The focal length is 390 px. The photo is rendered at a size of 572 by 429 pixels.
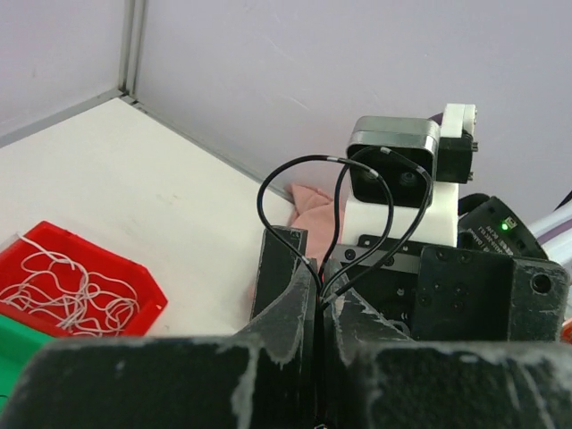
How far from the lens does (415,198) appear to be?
0.630 feet

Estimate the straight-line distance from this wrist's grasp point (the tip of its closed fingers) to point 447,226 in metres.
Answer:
0.079

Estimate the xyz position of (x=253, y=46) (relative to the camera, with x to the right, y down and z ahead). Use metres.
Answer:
(-0.060, -0.319, 0.740)

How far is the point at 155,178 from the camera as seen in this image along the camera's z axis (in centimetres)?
73.0

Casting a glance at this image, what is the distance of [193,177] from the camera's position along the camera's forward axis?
76.6 cm

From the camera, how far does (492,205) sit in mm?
240

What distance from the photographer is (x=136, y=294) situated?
531 mm

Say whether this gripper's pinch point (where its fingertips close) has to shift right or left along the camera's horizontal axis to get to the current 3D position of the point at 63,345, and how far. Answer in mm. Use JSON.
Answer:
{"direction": "left", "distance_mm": 33}

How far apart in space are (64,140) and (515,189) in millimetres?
826

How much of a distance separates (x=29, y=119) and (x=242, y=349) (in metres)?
0.829

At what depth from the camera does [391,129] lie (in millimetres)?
181

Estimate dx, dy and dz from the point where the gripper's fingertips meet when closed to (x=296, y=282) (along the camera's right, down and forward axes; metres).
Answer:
(-0.011, 0.001, -0.036)

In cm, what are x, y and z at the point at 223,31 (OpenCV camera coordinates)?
(-11.7, -34.8, 74.8)

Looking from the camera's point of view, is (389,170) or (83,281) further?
(83,281)

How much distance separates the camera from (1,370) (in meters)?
0.454

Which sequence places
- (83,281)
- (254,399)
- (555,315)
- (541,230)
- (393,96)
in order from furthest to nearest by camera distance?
(393,96) → (83,281) → (541,230) → (555,315) → (254,399)

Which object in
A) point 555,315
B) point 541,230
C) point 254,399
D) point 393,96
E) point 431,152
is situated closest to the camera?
point 254,399

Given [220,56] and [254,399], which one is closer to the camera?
[254,399]

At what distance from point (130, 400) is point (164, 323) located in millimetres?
562

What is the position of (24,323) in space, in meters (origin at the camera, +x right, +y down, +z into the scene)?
(-0.268, 0.113, 0.425)

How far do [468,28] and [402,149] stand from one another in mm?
541

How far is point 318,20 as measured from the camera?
0.667 metres

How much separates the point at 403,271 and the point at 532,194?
2.105 ft

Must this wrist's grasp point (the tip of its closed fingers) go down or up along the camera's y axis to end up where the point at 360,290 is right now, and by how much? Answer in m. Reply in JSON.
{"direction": "down", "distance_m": 0.021}

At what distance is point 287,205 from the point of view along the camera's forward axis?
0.804 meters

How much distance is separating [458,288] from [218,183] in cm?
65.1

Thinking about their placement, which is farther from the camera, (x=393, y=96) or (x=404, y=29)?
(x=393, y=96)
